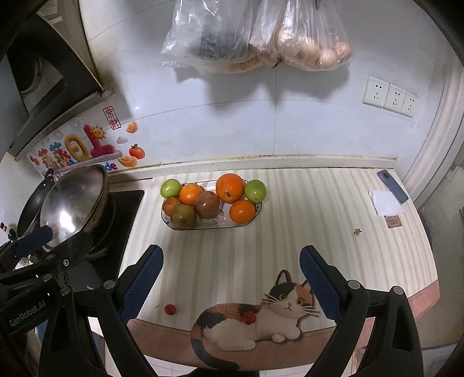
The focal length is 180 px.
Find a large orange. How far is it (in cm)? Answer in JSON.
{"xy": [229, 186], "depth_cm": 44.4}
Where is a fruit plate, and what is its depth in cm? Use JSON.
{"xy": [221, 220], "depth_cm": 46.5}
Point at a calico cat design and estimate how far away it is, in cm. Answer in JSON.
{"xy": [232, 326], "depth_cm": 30.7}
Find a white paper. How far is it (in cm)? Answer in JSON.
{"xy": [382, 197], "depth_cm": 44.2}
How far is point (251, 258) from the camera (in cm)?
40.2
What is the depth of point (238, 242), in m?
0.43
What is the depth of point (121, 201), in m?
0.56
